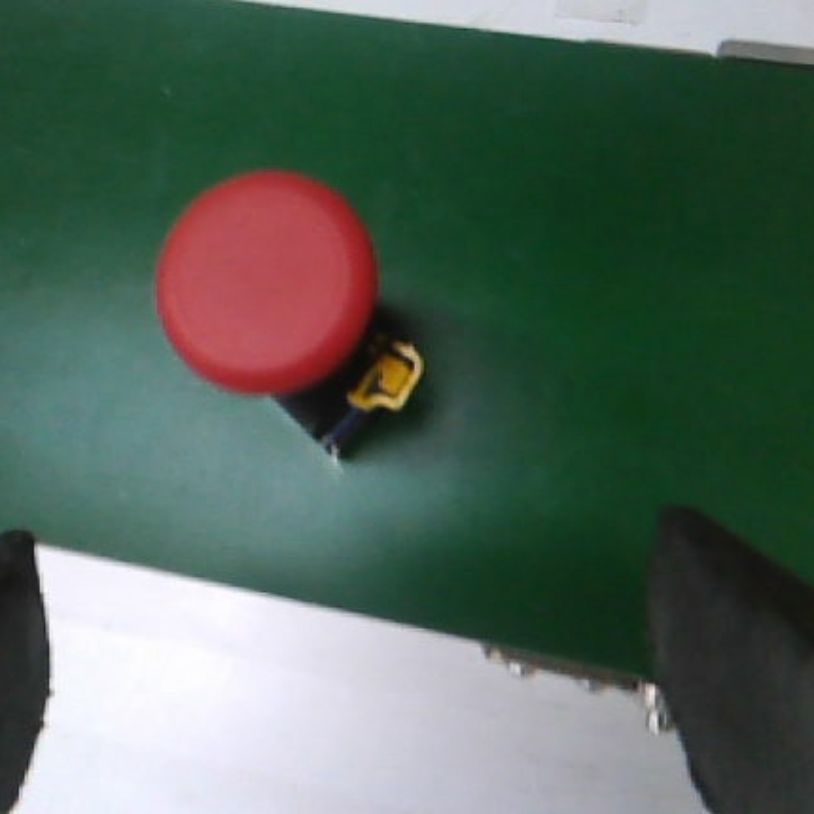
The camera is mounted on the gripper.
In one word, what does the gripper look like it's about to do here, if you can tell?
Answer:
Unclear
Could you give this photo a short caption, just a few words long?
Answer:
Red button on green surface
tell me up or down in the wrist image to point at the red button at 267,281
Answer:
up
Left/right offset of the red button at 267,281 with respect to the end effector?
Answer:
left: 1.5cm
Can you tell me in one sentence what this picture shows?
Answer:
A round red button with a black base and a yellow part at its side sits on a dark green surface, with two dark gripper fingers visible at the lower edges.
